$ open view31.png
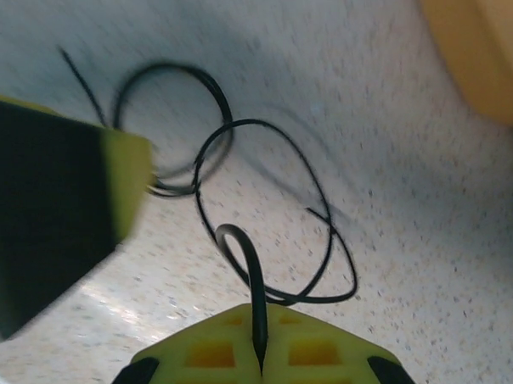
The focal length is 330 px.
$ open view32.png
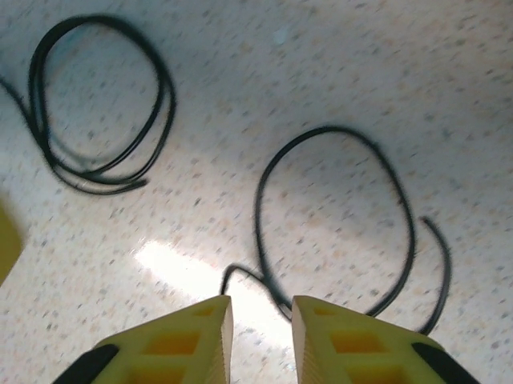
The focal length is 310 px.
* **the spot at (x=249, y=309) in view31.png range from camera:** 8.3 centimeters
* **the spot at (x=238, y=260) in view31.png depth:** 23.1 centimeters
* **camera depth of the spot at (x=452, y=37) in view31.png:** 21.6 centimeters
